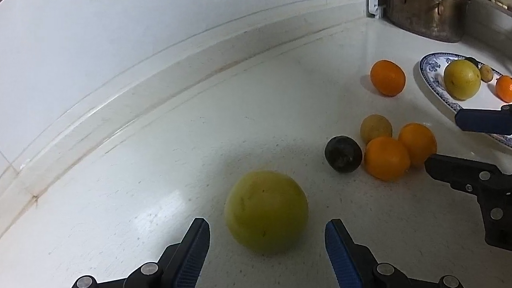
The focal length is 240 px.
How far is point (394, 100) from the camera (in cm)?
22.1
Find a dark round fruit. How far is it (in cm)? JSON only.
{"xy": [343, 153], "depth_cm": 15.8}
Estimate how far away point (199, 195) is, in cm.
17.7
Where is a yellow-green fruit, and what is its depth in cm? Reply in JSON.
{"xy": [266, 206], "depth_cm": 11.6}
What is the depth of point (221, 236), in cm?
15.2
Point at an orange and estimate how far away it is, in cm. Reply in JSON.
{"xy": [386, 75], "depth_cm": 20.7}
